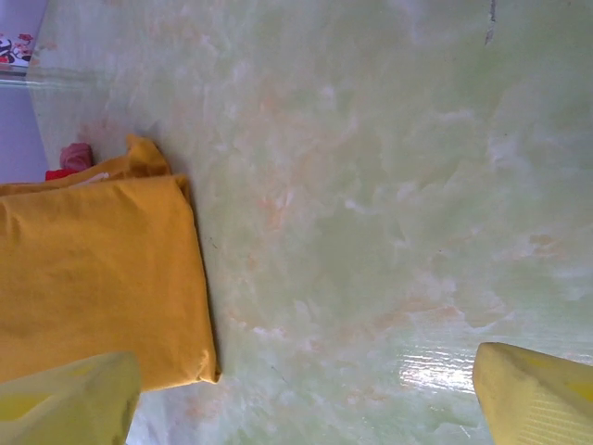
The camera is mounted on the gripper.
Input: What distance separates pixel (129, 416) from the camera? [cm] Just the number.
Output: 9.0
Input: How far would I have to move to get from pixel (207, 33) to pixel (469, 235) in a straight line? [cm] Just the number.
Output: 22.7
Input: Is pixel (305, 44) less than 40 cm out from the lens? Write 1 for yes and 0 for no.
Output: 1
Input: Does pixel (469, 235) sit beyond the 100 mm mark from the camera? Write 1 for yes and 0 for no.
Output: 1
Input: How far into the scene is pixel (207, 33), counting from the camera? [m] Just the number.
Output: 0.261
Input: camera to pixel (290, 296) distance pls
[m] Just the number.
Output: 0.254
